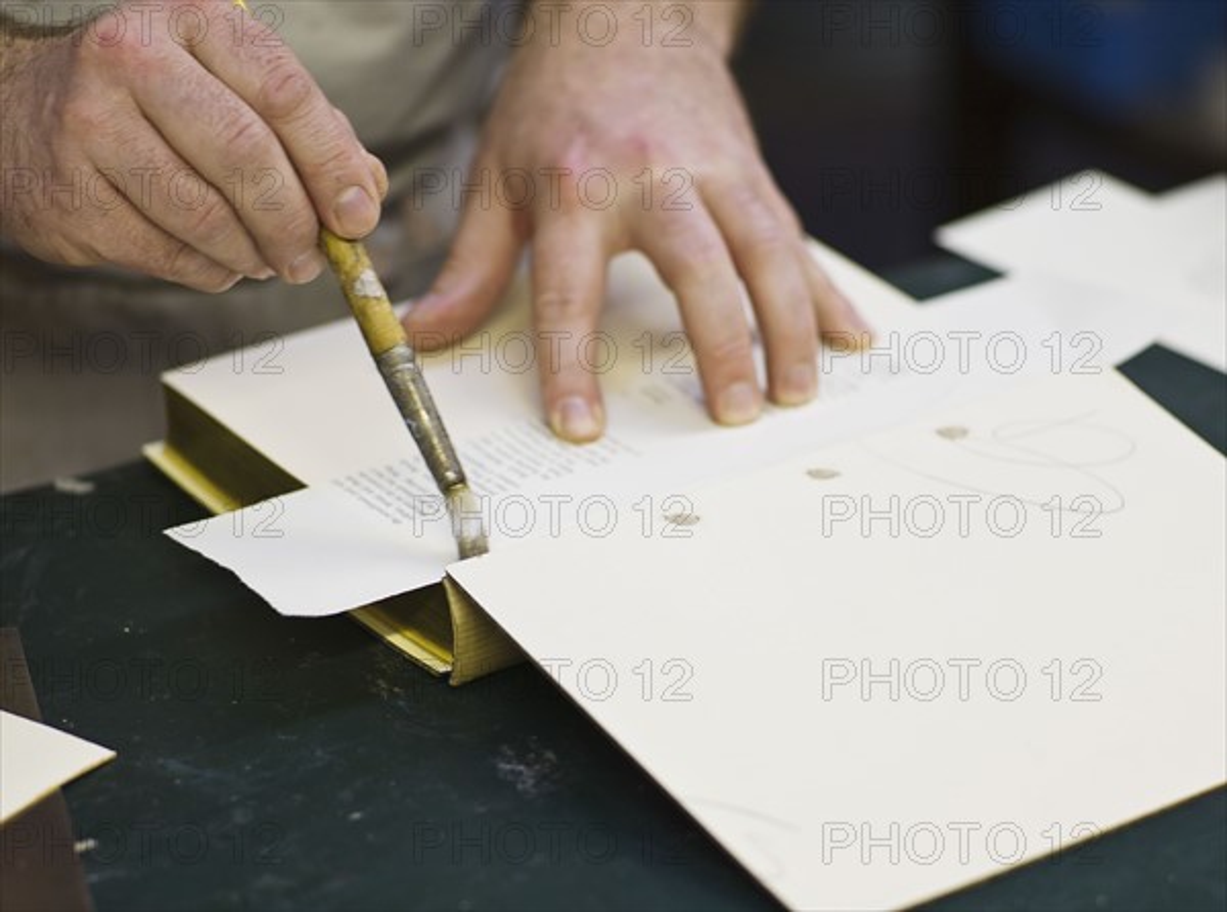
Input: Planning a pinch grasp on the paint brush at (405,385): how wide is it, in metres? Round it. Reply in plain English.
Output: To grasp the paint brush at (405,385), the gripper must open about 0.01 metres.
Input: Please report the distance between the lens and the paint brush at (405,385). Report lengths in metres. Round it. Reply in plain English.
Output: Relative to the camera, the paint brush at (405,385) sits at a depth of 0.78 metres.
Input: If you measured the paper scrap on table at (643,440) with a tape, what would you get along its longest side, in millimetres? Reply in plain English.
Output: The object referred to as the paper scrap on table at (643,440) is roughly 317 millimetres long.
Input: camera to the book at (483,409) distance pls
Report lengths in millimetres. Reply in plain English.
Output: The camera is separated from the book at (483,409) by 871 millimetres.
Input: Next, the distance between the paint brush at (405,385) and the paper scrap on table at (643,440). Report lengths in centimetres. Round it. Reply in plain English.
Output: distance from the paint brush at (405,385) to the paper scrap on table at (643,440) is roughly 9 centimetres
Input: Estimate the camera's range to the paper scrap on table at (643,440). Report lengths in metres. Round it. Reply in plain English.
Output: Along the camera's viewing axis, the paper scrap on table at (643,440) is 0.84 metres out.
